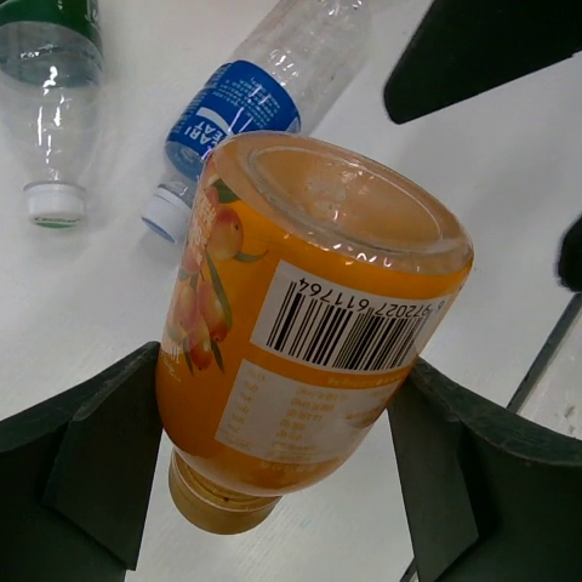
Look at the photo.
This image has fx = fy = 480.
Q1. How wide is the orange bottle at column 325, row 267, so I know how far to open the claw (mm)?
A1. 54 millimeters.

